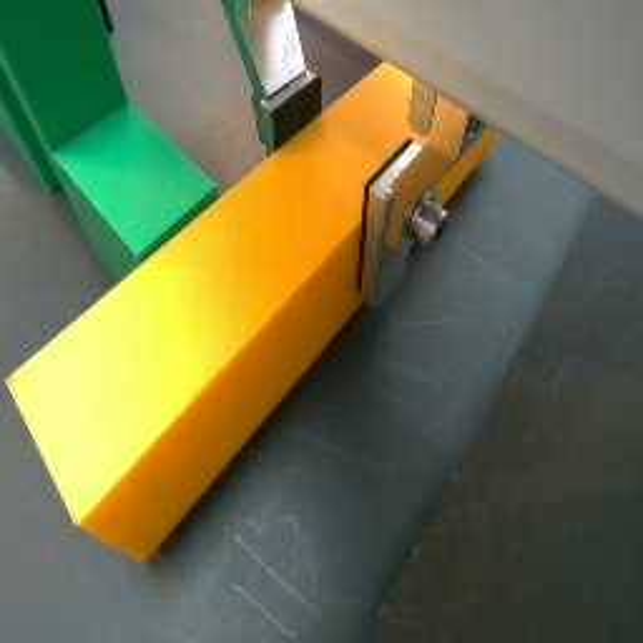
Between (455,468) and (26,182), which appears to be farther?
(26,182)

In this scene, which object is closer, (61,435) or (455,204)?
(61,435)

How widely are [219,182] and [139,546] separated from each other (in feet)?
0.43

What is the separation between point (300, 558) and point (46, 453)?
73 mm

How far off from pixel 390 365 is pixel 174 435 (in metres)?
0.09

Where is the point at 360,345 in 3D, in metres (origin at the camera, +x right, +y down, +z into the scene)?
(0.018, 0.007, 0.152)

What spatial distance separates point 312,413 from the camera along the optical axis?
141mm

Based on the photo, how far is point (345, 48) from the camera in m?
0.24

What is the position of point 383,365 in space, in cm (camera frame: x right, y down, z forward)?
(2.6, 1.3, 14.9)

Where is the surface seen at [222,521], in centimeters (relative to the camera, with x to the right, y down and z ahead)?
(-2.9, 4.8, 12.5)

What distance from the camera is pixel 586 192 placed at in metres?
0.19

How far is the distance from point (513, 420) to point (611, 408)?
0.03 metres

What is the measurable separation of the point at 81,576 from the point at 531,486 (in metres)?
0.13

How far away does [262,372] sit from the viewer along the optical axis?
0.11 m

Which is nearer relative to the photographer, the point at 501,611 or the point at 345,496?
the point at 501,611

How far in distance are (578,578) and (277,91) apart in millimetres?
130

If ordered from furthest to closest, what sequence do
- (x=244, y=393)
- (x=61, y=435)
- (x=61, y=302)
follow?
(x=61, y=302) > (x=244, y=393) > (x=61, y=435)

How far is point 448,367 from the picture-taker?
0.15 m

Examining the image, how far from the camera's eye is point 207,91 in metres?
0.22

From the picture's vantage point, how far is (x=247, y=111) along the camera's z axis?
0.702 feet

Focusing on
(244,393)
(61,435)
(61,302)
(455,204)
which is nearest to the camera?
(61,435)

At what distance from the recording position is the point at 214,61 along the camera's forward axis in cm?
23.5

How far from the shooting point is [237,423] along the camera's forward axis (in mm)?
112
